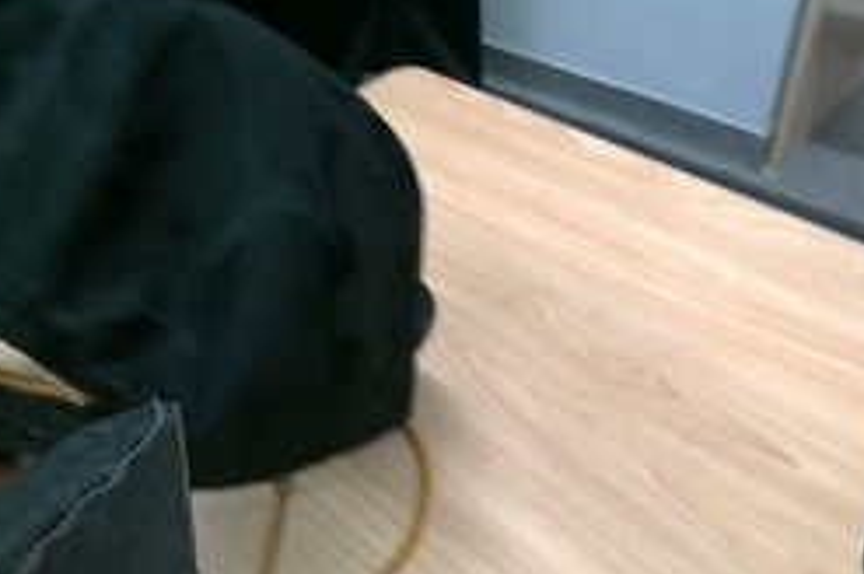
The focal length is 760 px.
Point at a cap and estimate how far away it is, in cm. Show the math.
Location: (141, 211)
Edge pixels: (101, 396), (239, 11)
Size in pixels = √((239 − 101)² + (396 − 11)²) = 409 px
True size ≈ 12.0 cm
Depth = focal length × true size / size in pixels = 760 × 12.0 / 409 = 22.3 cm
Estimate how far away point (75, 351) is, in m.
0.202
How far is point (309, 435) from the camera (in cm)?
24.6
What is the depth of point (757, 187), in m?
1.498
